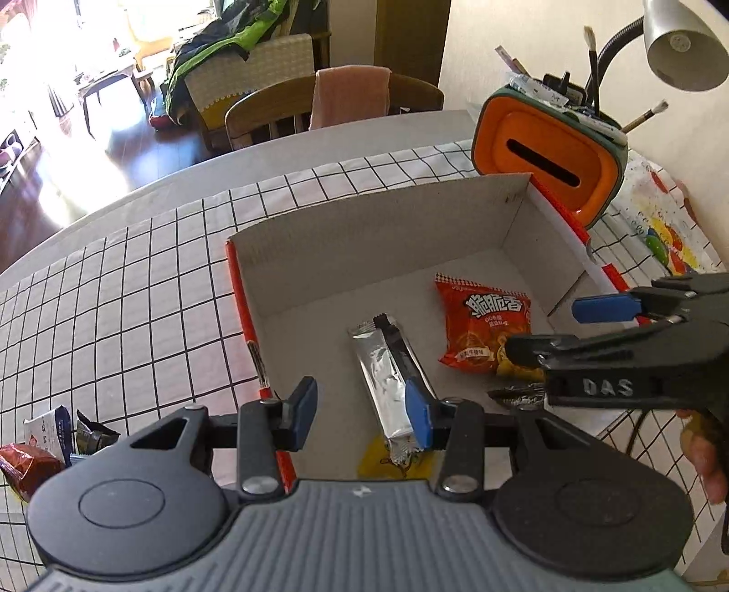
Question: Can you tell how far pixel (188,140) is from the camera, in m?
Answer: approx. 1.904 meters

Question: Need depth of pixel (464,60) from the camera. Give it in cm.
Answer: approx. 83.3 centimeters

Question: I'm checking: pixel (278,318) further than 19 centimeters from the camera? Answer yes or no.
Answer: yes

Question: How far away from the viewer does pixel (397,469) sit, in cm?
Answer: approx. 22.6 centimeters

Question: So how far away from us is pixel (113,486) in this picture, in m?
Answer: approx. 0.048 meters

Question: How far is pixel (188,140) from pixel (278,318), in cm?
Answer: approx. 222.9 centimeters

